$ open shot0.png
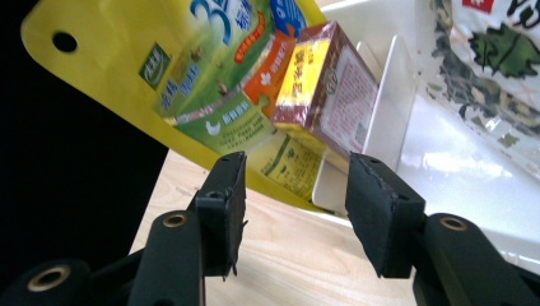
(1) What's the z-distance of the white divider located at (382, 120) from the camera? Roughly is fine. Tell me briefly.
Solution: It's roughly 0.18 m from the lens.
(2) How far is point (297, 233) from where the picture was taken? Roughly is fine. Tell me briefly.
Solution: 0.25 m.
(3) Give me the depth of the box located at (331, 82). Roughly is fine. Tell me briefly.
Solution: It's about 0.14 m away.
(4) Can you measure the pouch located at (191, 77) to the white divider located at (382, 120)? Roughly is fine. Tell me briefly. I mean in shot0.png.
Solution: Around 0.12 m, point to point.
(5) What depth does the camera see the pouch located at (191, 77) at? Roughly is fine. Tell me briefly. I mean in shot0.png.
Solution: I'd say 0.13 m.
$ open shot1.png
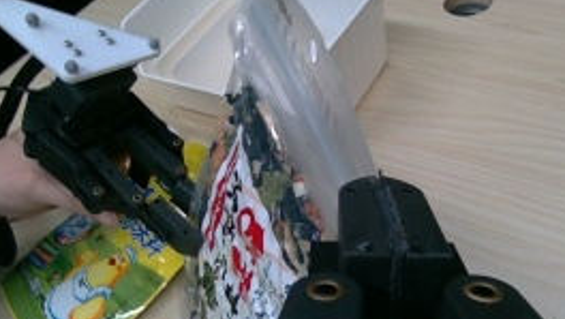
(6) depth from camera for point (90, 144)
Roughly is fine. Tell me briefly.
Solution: 0.31 m, roughly.
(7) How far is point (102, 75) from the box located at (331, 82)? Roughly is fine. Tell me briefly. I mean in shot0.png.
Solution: Looks like 0.10 m.
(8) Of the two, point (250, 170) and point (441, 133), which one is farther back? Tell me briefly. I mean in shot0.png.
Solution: Farther: point (441, 133)
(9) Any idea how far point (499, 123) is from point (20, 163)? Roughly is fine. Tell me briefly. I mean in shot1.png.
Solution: My estimate is 0.35 m.
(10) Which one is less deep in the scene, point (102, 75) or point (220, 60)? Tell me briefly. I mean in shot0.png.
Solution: Point (102, 75), by the look of it.
